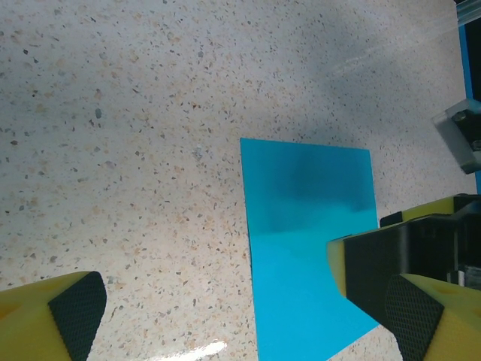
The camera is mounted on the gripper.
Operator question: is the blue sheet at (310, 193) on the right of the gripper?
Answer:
Yes
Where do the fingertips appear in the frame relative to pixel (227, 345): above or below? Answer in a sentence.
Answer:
The fingertips appear above pixel (227, 345) in the frame.
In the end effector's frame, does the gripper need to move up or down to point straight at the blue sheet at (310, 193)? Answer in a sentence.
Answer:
For pointing at the blue sheet at (310, 193), the required vertical shift in the end effector's frame is down.
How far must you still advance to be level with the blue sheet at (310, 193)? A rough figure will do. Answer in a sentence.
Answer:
The approach-axis offset between the TCP and the blue sheet at (310, 193) is 16 cm.
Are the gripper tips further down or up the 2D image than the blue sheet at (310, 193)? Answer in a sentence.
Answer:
In the 2D image, the gripper tips appear further down.
